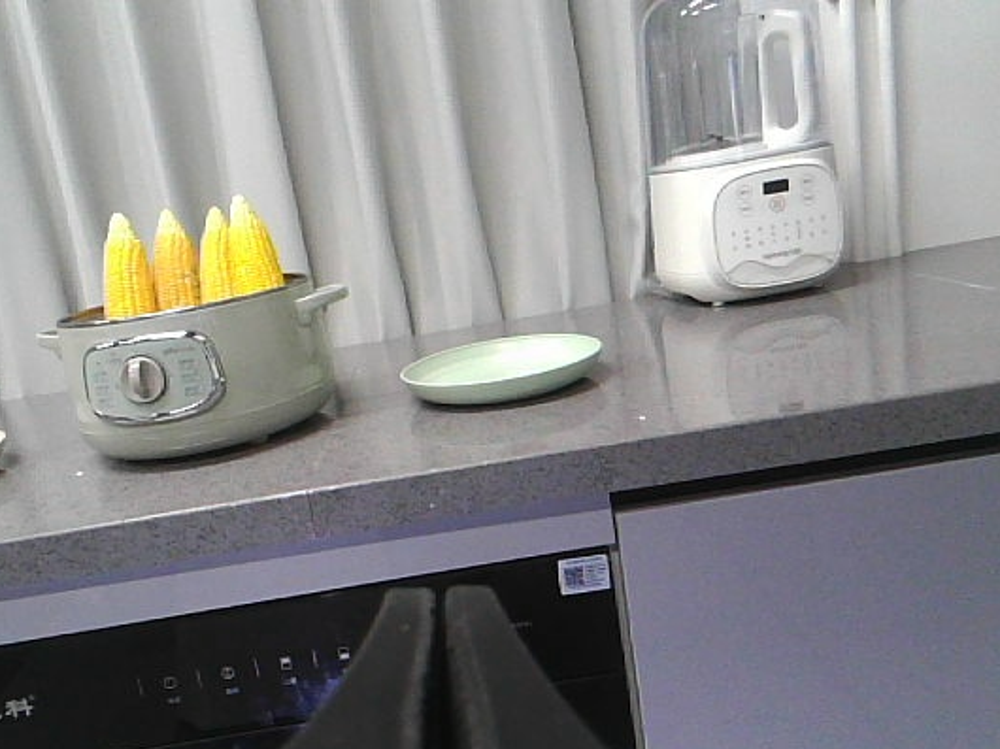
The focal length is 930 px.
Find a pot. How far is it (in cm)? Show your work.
Location: (183, 382)
Edges: (71, 394), (329, 348)
Span in the image = √((329 - 71)² + (394 - 348)²) = 262 px
Real span ≈ 23.6 cm
Depth = focal length · real span / span in the image = 930 · 23.6 / 262 = 83.8 cm
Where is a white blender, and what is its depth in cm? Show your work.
Location: (740, 165)
Edges: (649, 155), (828, 140)
Span in the image = √((828 - 649)² + (155 - 140)²) = 180 px
Real span ≈ 21.7 cm
Depth = focal length · real span / span in the image = 930 · 21.7 / 180 = 112.1 cm
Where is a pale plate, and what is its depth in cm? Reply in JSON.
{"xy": [531, 376], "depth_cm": 82.5}
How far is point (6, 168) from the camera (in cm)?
126.9
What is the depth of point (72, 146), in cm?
124.4
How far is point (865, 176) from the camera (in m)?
1.27
